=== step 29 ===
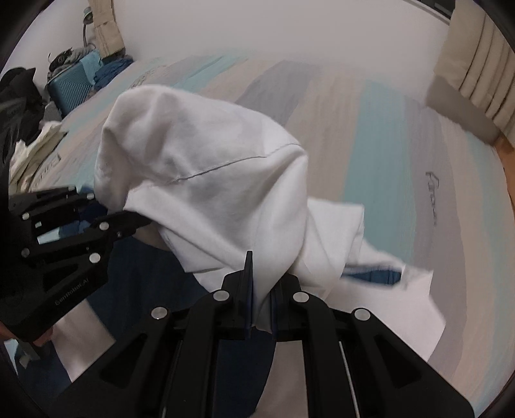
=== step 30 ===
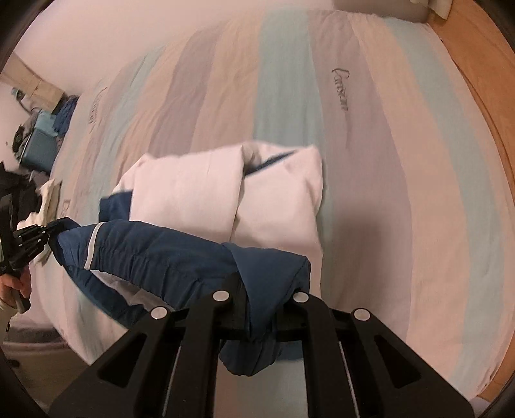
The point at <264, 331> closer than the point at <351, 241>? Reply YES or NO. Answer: YES
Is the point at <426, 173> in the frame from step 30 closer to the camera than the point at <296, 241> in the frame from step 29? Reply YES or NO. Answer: NO
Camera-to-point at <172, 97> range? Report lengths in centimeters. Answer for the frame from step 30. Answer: 45 cm
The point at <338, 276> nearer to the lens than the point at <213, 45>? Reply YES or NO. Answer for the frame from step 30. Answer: YES
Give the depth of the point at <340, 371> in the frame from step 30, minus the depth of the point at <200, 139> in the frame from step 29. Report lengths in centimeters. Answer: -5 cm
